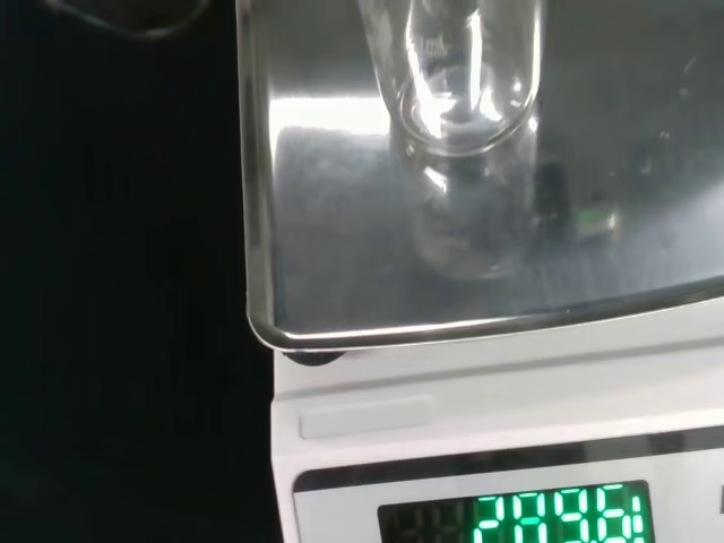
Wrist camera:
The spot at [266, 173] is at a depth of 9.0 in.
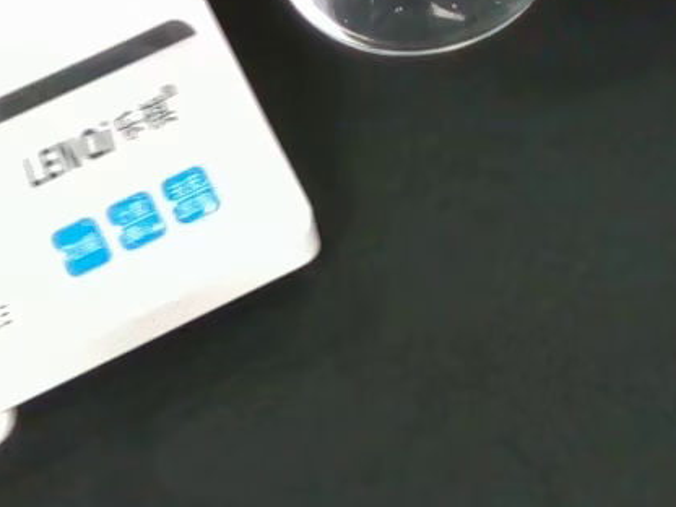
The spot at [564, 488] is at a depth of 10.5 in.
